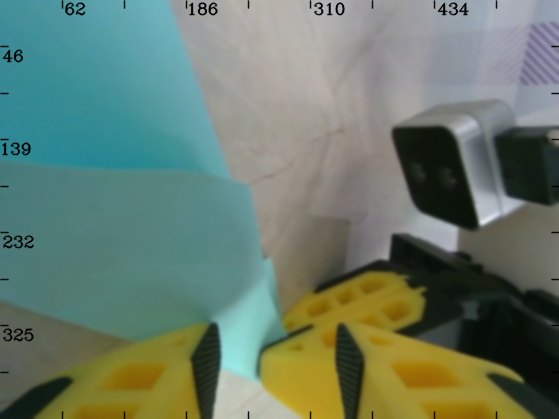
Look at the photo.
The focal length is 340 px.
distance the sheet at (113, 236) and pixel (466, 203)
Around 0.110 m
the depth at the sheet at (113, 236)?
Around 0.079 m
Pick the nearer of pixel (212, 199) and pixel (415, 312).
Pixel (212, 199)
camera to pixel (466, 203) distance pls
Around 0.116 m
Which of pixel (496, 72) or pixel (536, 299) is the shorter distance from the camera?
Pixel (536, 299)
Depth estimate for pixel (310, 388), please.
Around 0.113 m
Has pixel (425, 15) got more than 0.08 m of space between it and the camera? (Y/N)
Y
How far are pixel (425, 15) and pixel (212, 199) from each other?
Around 0.175 m
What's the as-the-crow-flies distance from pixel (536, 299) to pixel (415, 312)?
Around 0.043 m
